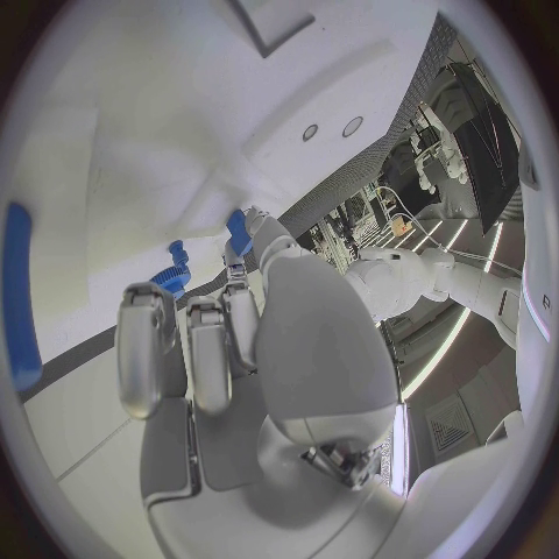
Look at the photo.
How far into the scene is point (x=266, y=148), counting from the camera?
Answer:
Approximately 8.8cm.
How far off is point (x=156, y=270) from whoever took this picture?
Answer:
Looks like 13.2cm.
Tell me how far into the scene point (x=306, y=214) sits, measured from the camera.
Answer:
Depth: 37.3cm.
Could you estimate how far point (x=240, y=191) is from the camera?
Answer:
I'd say 11.7cm.
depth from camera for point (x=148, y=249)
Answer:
Looks like 9.8cm.
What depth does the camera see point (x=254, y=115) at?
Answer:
6.4cm, roughly.
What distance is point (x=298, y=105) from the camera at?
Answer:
Close to 6.7cm.
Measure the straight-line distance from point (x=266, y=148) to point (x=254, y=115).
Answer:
About 2.5cm, straight-line.
